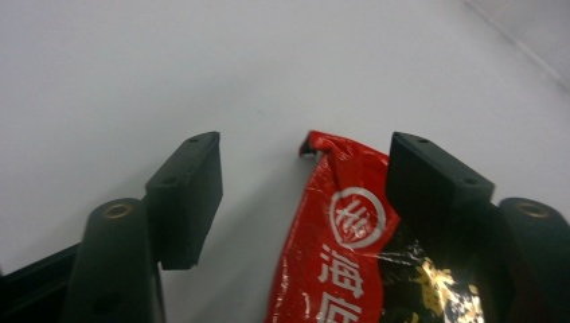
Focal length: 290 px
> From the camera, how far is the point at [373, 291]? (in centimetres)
roughly 11.4 centimetres
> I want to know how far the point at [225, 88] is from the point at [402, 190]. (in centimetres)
roughly 10.8 centimetres
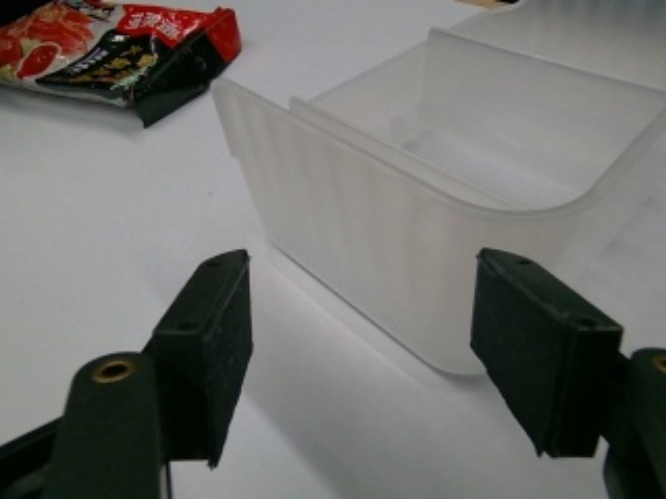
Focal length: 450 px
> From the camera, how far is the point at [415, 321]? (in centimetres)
roughly 15.4 centimetres
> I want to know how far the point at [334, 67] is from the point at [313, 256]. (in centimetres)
roughly 23.2 centimetres
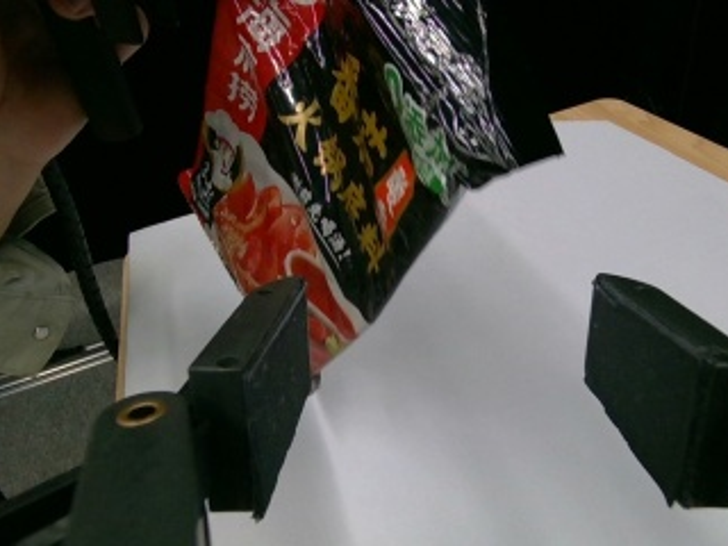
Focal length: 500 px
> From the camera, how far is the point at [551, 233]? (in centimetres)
roughly 38.8 centimetres
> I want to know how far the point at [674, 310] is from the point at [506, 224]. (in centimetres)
roughly 33.9 centimetres
